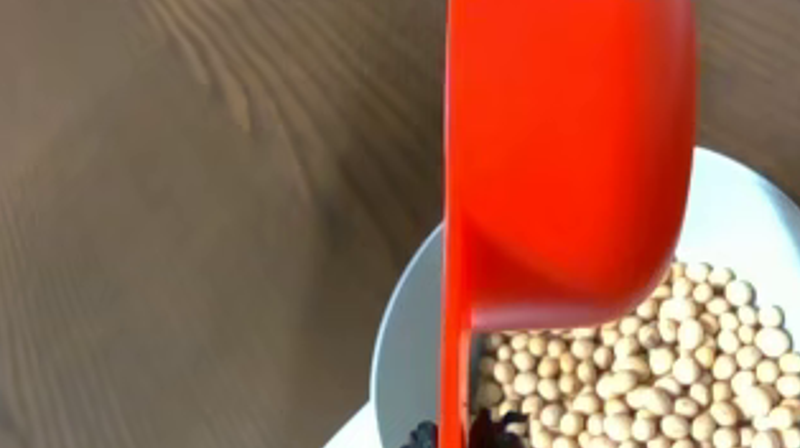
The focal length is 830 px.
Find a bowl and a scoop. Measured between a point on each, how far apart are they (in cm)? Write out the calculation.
Bowl: at (747, 232), depth ≈ 21.0 cm
Scoop: at (574, 62), depth ≈ 8.8 cm
Offset in the image plane ≈ 6.8 cm
Depth offset = 21.0 − 8.8 = 12.2 cm
Total distance = √(offset in the image plane² + depth offset²) = √(6.8² + 12.2²) = 14.0 cm
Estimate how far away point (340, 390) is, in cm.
33.4
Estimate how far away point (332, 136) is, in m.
0.41
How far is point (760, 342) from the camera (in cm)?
22.1
